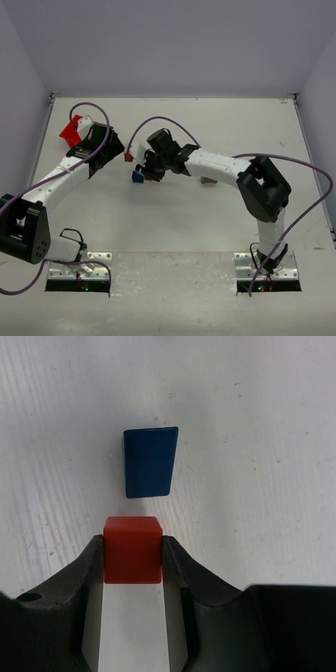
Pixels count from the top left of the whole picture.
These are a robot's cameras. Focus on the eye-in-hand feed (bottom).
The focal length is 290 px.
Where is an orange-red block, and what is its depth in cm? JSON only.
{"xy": [131, 549], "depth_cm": 14.2}
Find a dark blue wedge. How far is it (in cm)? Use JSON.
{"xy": [151, 461], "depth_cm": 17.3}
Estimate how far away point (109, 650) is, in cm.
19.8
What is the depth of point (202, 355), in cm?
17.2
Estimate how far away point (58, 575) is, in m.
0.09
